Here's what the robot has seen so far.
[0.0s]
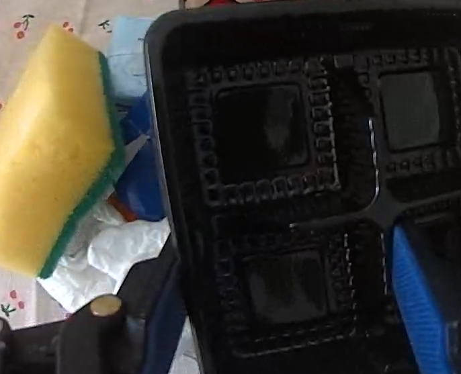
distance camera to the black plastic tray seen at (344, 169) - 11.7 centimetres
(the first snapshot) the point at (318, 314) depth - 12.3 centimetres
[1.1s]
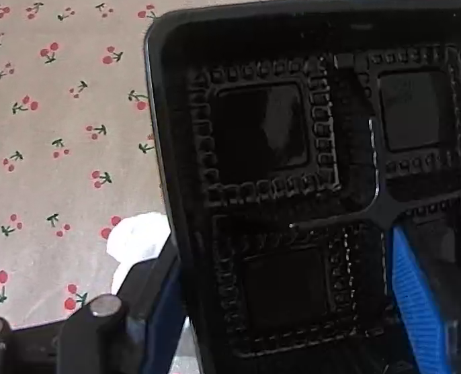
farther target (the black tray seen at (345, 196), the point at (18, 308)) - The point at (18, 308)
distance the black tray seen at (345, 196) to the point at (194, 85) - 5.4 centimetres
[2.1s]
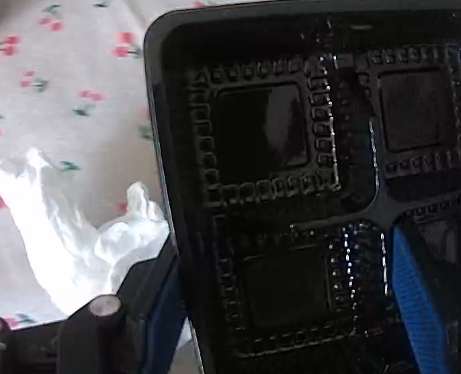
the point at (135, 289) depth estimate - 9.3 centimetres
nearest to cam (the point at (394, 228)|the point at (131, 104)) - The point at (394, 228)
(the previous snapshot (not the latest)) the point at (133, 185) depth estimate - 22.3 centimetres
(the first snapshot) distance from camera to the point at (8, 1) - 22.1 centimetres
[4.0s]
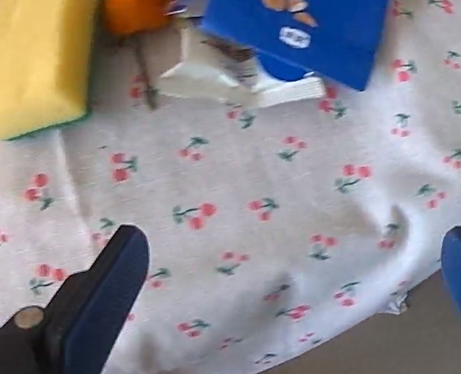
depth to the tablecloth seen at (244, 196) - 19.0 centimetres
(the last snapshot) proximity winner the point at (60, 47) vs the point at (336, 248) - The point at (60, 47)
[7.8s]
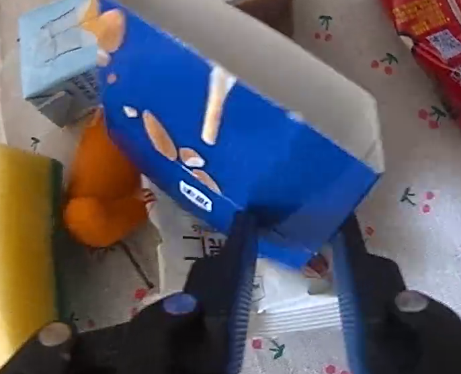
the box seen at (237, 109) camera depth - 9.6 centimetres
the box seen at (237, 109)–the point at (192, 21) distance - 2.5 centimetres
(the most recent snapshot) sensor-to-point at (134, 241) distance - 17.1 centimetres
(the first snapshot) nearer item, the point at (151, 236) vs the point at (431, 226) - The point at (431, 226)
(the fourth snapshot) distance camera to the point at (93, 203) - 18.5 centimetres
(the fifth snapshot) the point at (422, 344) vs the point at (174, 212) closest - The point at (422, 344)
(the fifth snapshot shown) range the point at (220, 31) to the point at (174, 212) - 7.3 centimetres
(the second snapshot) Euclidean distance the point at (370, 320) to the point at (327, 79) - 7.8 centimetres
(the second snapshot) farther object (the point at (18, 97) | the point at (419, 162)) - The point at (18, 97)
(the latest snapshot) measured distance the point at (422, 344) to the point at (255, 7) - 13.2 centimetres
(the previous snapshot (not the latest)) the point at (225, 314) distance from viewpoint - 17.1 centimetres
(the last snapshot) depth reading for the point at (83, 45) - 15.0 centimetres
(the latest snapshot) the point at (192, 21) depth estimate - 9.7 centimetres
